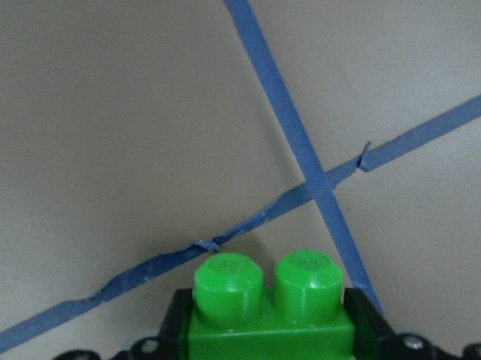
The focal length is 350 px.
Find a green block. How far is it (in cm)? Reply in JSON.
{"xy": [296, 319], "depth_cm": 13.3}
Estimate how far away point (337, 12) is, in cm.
15.9
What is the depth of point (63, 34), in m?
0.147
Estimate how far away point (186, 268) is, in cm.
17.8
